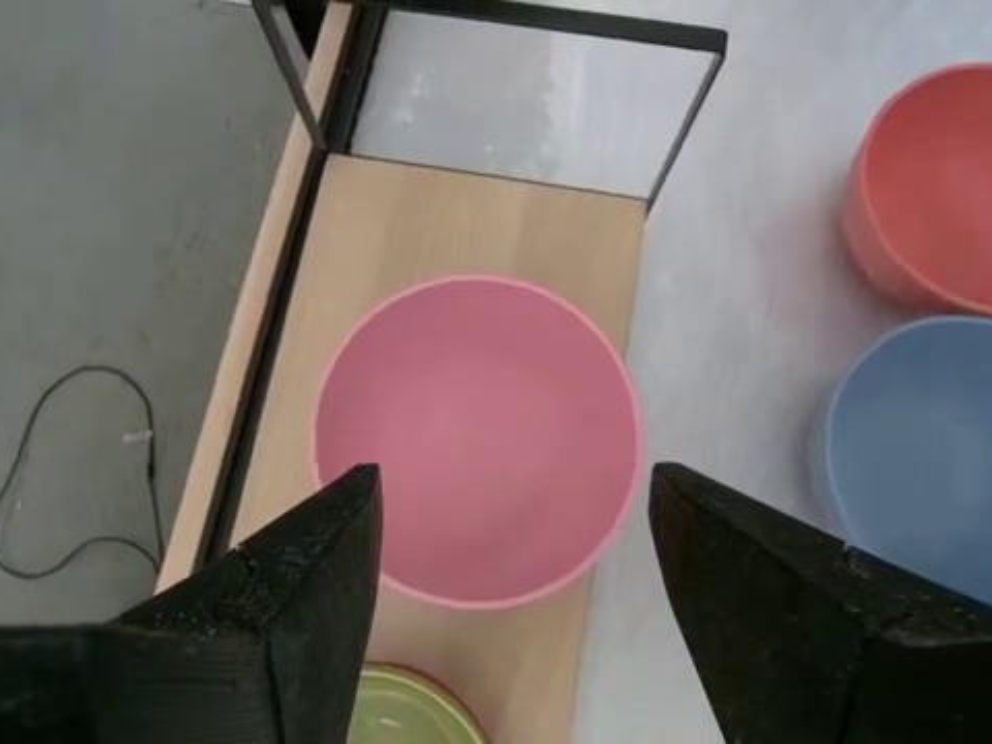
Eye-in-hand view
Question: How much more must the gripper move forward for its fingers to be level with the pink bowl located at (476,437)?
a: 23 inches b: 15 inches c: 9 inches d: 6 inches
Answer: c

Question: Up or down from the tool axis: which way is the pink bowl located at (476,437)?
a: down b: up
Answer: a

